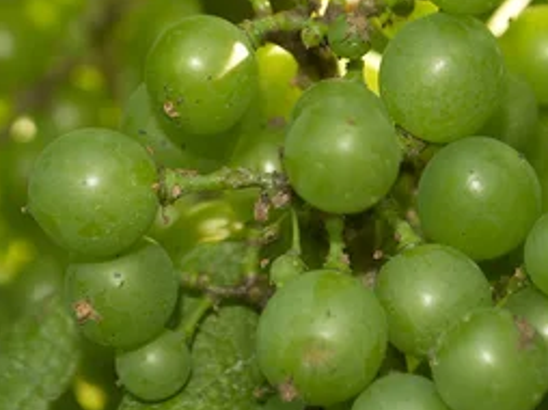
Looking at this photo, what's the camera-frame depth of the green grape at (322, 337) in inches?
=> 9.0 in
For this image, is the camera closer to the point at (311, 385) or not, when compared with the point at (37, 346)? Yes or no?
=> yes
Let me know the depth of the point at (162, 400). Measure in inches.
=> 10.0 in
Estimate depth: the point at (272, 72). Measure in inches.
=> 10.2 in
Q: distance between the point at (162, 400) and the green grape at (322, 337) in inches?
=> 1.3 in
